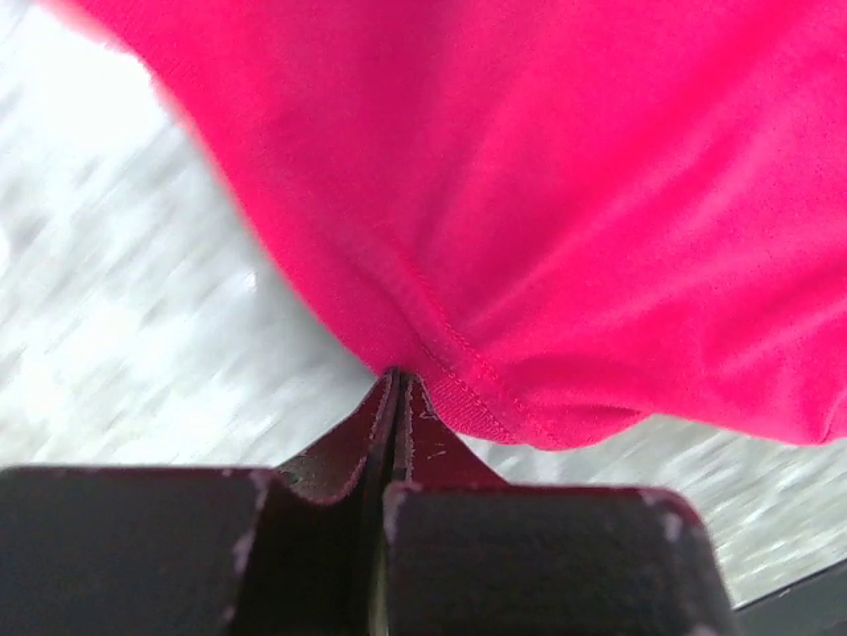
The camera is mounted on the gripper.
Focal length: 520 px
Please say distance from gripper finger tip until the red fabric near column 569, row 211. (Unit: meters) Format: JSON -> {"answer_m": 0.065}
